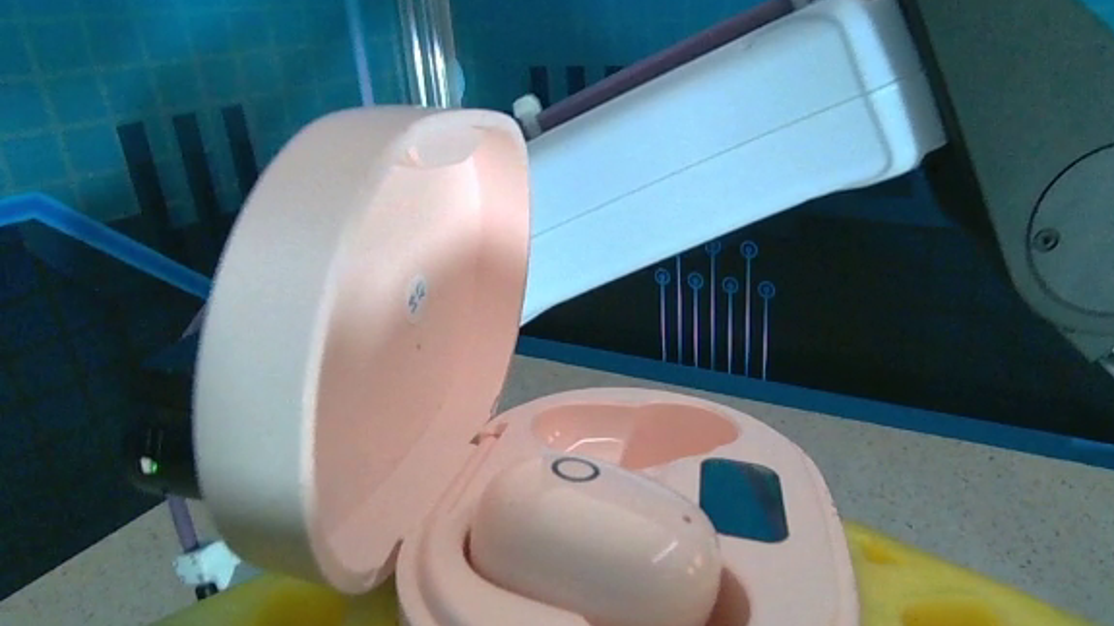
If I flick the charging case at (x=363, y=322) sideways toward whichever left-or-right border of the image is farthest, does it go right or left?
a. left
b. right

b

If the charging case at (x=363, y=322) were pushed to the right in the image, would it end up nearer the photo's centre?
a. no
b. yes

b

